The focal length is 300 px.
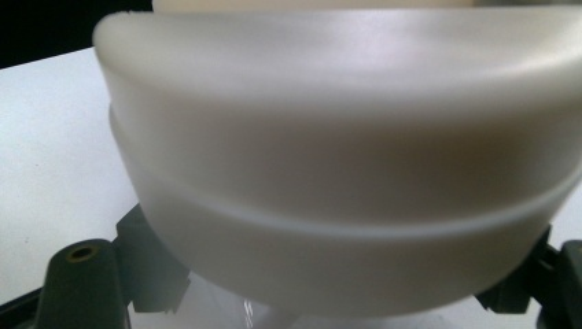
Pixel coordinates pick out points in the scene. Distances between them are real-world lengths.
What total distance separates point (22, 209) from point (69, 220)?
31 millimetres

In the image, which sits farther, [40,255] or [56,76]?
[56,76]

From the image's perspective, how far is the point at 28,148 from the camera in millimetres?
210

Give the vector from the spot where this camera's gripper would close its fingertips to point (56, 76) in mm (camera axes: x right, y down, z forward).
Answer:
(-250, -98, 193)

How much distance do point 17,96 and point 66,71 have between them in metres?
0.06

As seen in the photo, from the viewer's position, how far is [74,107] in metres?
0.26

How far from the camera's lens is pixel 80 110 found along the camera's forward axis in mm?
254

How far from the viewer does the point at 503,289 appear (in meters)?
0.07

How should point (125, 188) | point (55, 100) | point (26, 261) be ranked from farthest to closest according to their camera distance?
point (55, 100), point (125, 188), point (26, 261)

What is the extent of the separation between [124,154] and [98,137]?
0.04m

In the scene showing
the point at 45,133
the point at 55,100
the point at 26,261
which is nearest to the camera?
the point at 26,261

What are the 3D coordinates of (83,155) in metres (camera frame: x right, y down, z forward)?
(-0.144, -0.006, 0.206)

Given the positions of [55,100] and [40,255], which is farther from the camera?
[55,100]

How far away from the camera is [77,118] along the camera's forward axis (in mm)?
243

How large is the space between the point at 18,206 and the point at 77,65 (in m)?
0.22

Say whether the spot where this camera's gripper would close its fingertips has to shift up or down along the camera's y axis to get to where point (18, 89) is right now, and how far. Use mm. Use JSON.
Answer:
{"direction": "up", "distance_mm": 76}

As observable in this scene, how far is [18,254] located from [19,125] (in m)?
0.14

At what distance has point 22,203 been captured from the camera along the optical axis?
17.0 centimetres

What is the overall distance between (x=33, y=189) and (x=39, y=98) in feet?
0.45

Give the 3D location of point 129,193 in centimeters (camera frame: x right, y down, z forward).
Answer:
(-9.7, 1.8, 18.0)

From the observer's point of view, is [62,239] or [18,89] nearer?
[62,239]

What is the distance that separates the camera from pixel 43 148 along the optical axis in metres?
0.21

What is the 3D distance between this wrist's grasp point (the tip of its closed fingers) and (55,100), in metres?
0.28

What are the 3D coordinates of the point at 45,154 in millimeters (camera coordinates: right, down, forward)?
(-170, -7, 206)

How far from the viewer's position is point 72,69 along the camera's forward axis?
31.8 cm

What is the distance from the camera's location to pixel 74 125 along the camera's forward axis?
23.5cm
